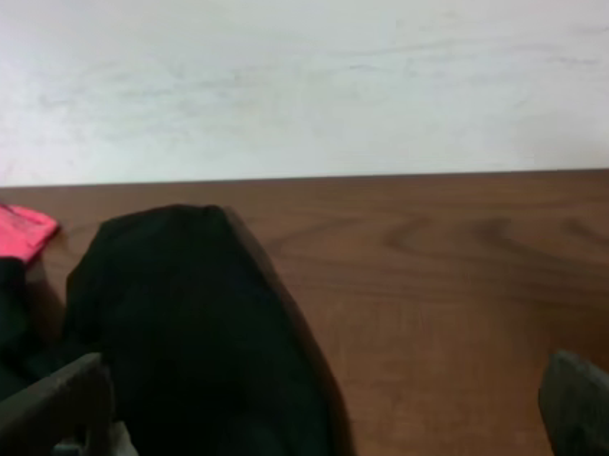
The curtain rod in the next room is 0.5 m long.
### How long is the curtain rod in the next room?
The curtain rod in the next room is 0.5 m long.

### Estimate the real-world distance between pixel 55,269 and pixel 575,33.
They're about 61.8 centimeters apart.

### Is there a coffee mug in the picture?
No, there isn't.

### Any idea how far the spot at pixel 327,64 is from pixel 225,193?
~22.8 centimeters

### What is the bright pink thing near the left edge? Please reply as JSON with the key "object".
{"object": "a bright pink item, possibly cloth, only partly in view"}

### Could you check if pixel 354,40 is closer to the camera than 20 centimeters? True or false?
False.

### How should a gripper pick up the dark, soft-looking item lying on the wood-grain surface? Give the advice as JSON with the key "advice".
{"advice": "Pinch a fold or edge gently, then lift slowly so that it doesn't drag other things along."}

